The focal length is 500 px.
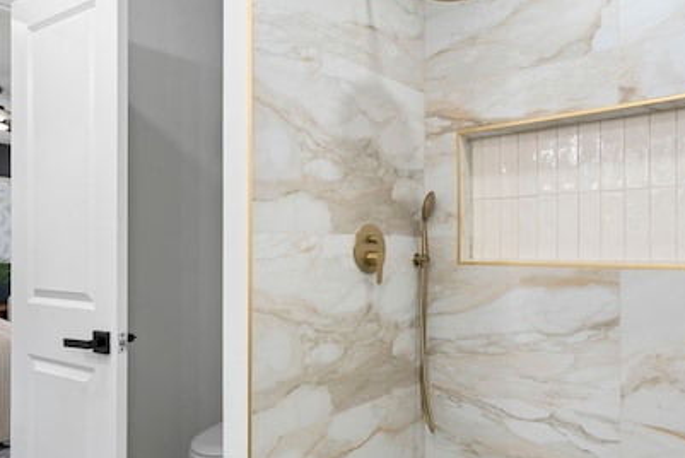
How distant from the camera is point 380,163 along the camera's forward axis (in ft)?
6.19

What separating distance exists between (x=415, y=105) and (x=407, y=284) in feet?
2.40

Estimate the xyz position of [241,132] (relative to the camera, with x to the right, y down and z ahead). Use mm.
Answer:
(-286, -272, 1474)

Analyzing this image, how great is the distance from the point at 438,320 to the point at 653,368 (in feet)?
2.54

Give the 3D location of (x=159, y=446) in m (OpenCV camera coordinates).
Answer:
(-0.83, 1.00, 2.24)

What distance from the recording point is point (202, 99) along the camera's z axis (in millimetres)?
2505

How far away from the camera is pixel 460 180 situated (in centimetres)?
201

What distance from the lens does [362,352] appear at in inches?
70.2

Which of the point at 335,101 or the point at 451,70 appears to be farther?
the point at 451,70

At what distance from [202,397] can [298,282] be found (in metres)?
1.23

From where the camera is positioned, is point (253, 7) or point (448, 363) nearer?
point (253, 7)

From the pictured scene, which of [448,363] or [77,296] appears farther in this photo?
[448,363]

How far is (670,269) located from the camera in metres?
1.51

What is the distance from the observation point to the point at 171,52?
2.39m

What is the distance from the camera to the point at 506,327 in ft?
6.03

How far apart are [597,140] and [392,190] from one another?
735 millimetres

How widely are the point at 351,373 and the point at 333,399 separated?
0.37 feet

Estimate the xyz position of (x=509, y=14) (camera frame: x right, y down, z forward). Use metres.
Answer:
(0.62, -0.79, 1.91)

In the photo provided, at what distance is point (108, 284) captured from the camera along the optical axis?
148cm

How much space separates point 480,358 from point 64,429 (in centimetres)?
146

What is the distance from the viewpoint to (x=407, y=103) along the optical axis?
6.68 ft
